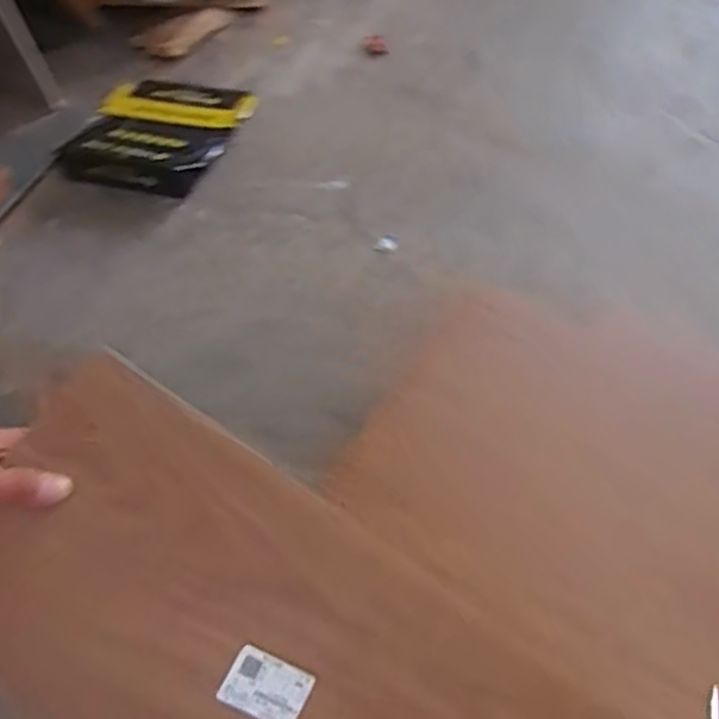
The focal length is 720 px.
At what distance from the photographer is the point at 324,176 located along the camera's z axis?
2.039 metres

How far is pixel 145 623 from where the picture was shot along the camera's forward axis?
0.507 metres

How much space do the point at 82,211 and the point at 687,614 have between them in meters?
1.803

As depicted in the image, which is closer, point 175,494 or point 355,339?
point 175,494

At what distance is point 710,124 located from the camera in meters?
1.996

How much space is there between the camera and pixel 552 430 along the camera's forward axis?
67.46 inches

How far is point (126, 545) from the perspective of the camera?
20.12 inches

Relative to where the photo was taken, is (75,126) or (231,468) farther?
(75,126)

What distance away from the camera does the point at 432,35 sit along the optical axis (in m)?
2.337

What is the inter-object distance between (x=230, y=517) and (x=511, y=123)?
1836 mm

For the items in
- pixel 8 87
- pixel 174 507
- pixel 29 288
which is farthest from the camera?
pixel 8 87

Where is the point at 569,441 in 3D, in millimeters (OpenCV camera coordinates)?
(509, 195, 1698)

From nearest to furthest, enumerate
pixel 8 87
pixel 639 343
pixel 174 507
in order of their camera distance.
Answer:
pixel 174 507, pixel 639 343, pixel 8 87

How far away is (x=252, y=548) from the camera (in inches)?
20.77

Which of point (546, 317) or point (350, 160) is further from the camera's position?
point (350, 160)

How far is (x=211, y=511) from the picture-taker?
0.525 meters

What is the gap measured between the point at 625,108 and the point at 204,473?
197.2cm

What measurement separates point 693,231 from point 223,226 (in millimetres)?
1241

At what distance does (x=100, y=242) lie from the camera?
6.506 feet

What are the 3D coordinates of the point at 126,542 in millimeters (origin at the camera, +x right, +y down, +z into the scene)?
(-161, 128, 511)

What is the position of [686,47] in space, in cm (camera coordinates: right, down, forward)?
(102.2, -97.3, 217.4)

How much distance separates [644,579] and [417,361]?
0.687 m

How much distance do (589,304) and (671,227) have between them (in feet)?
1.040
